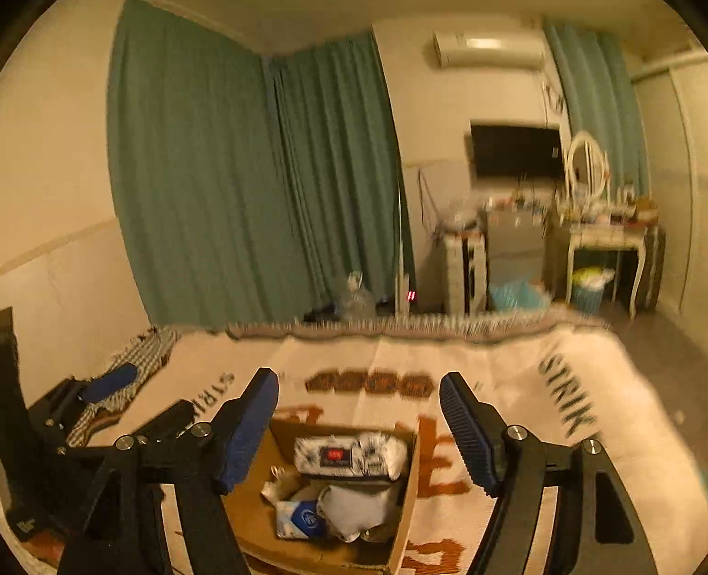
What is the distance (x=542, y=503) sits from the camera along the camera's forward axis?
205mm

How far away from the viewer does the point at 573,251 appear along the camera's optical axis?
56.16 inches

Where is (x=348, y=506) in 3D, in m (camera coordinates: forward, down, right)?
(0.230, 0.225, -0.007)

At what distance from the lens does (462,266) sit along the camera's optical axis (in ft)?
5.502

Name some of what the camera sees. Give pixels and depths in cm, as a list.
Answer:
- dressing table [600,238]: 131.7 cm
- open cardboard box [408,488]: 22.7 cm
- small blue-and-white tissue pack [298,520]: 25.2 cm
- floral tissue pack [348,455]: 25.6 cm
- checkered cloth [143,358]: 72.6 cm
- cream blanket [522,381]: 40.3 cm

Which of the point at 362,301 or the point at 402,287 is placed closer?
the point at 362,301

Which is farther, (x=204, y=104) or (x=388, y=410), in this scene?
(x=204, y=104)

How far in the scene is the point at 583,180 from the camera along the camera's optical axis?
1.494 metres

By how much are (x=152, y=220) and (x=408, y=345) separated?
44.73 inches

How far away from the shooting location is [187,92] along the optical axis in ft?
3.511

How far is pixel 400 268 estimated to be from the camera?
2.179 meters

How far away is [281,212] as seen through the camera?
2071 mm

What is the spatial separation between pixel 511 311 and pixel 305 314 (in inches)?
60.93

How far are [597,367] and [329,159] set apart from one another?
2.199 metres

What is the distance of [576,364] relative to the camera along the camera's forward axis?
0.340 m

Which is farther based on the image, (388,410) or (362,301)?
(362,301)

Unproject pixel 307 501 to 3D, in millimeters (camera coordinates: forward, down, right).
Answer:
(271, 260, -58)

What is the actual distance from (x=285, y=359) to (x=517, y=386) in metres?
0.500
